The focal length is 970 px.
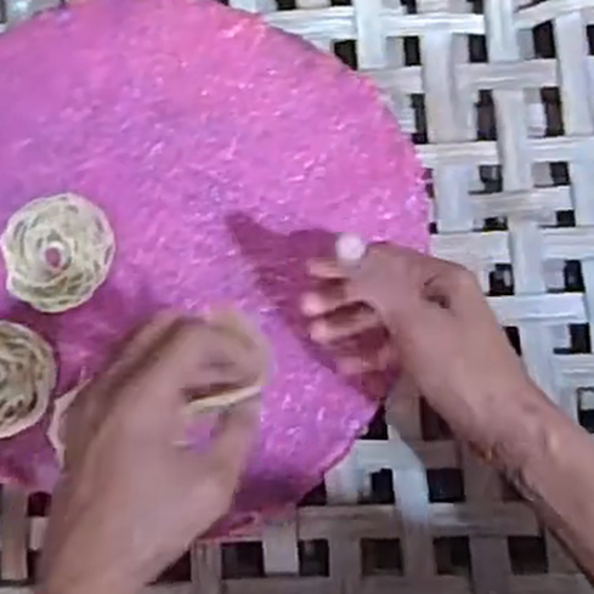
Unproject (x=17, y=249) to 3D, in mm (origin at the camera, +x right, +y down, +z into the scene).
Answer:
(-181, -31, 628)

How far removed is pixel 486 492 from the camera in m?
0.587

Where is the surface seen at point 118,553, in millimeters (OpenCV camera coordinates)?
(-76, 108, 420)

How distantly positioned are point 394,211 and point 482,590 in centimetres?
23.2

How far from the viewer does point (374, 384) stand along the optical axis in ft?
1.982

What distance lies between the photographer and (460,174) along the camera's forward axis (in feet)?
2.032

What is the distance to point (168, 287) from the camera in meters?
0.627

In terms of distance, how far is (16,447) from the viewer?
62.3cm

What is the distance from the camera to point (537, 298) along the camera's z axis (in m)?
0.603

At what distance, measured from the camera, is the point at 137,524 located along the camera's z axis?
42.2 centimetres

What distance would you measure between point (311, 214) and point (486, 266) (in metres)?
0.116

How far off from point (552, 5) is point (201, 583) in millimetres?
426

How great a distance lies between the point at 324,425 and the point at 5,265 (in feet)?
0.756

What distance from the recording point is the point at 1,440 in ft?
2.046

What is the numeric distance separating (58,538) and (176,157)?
0.288m

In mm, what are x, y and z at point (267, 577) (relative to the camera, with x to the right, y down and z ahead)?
(-18, 169, 599)

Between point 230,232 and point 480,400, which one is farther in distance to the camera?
point 230,232

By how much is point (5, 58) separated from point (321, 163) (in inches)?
8.92

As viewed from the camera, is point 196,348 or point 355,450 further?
point 355,450

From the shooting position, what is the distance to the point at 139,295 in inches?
24.62
